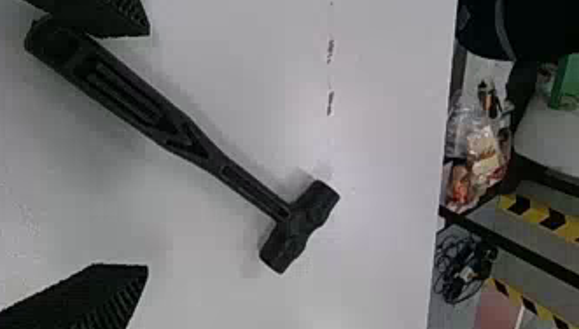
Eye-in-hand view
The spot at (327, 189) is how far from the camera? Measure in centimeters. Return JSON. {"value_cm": 27.0}
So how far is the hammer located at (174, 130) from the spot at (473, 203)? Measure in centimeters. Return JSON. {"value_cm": 209.2}
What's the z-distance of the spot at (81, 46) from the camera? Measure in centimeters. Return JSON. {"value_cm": 15.5}
